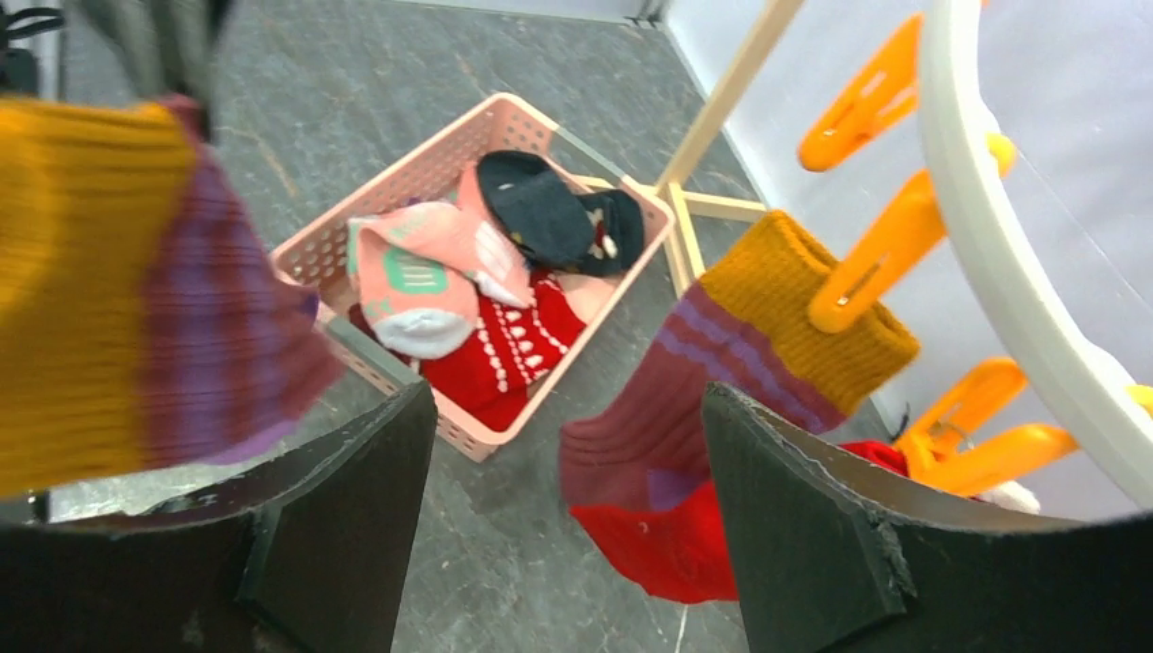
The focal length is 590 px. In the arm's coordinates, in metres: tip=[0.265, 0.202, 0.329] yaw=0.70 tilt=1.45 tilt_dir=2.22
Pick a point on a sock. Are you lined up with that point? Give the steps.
Sock: at (418, 298)
Going straight down, the gripper lands at: (415, 583)
Error right in the image ≈ -0.033 m
Error up in the image ≈ 0.174 m
Image right, in the arm's axes = (cos(yaw), sin(yaw)) = (cos(0.70), sin(0.70)) = (0.765, 0.644)
Image up, in the arm's axes = (-sin(yaw), cos(yaw)) = (-0.644, 0.765)
Move = error right × image right + error up × image up = -0.033 × (0.765, 0.644) + 0.174 × (-0.644, 0.765) = (-0.137, 0.112) m
New position = tip + move = (0.265, 0.202) + (-0.137, 0.112) = (0.128, 0.314) m
Distance to move = √((-0.137)² + 0.112²) = 0.177 m
Lined up (within 0.02 m)? 0.177 ≥ 0.02, so no
